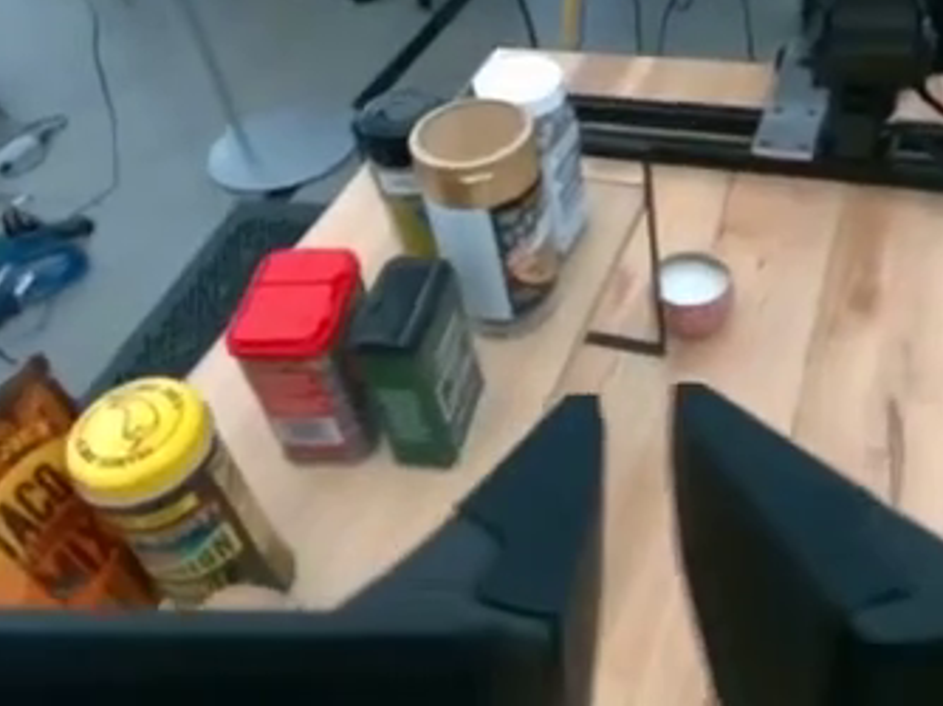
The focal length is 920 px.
Question: Measure longest side of the yellow-lidded jar seen at (151, 467). (in inches)
Answer: 3.4

Question: Let me know the depth of the yellow-lidded jar seen at (151, 467). (in inches)
Answer: 12.1

